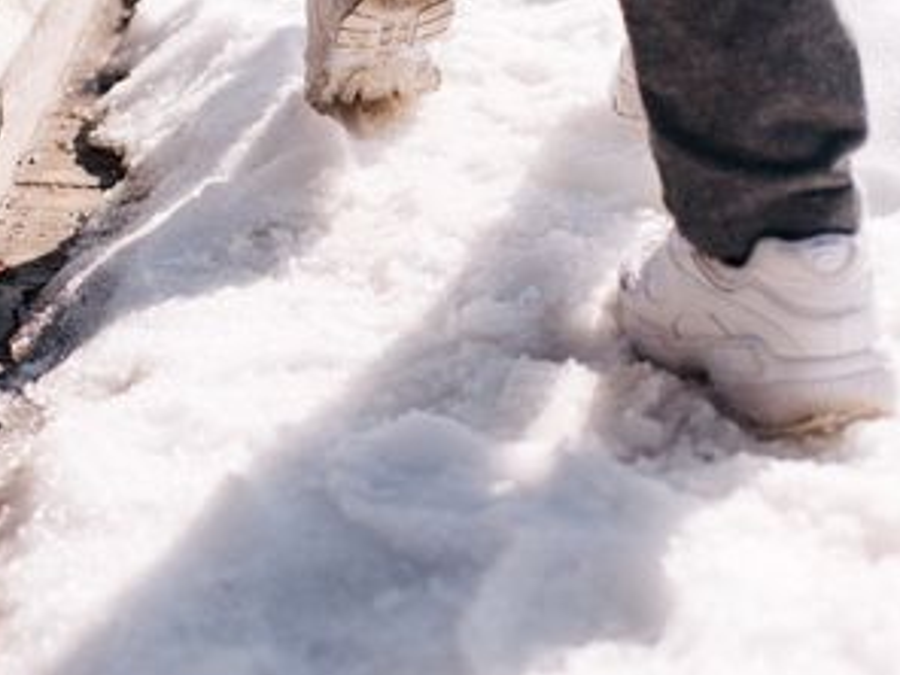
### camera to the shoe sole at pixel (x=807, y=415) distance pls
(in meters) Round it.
2.24 m.

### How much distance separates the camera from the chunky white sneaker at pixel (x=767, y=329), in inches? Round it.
88 in.

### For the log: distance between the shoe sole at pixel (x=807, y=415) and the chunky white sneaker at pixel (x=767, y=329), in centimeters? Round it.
8 cm.

